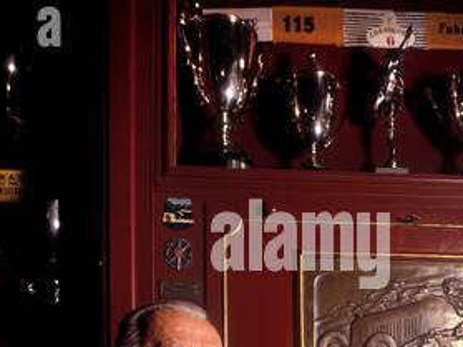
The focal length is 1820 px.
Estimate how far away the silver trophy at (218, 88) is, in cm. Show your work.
Opposite edges: (198, 1), (238, 168)
Physical size: about 34.4 cm
Size in the image = sqrt((238 - 198)^2 + (168 - 1)^2) = 172 px
Depth = focal length * physical size / size in the image = 1820 * 34.4 / 172 = 364.0 cm
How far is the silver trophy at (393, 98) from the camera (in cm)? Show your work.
Opposite edges: (408, 25), (401, 172)
Physical size: about 30.2 cm
Size in the image = sqrt((408 - 401)^2 + (172 - 25)^2) = 147 px
Depth = focal length * physical size / size in the image = 1820 * 30.2 / 147 = 373.9 cm
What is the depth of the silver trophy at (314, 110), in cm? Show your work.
Opposite edges: (314, 52), (314, 169)
Physical size: about 23.7 cm
Size in the image = 169 - 52 = 117 px
Depth = focal length * physical size / size in the image = 1820 * 23.7 / 117 = 368.7 cm
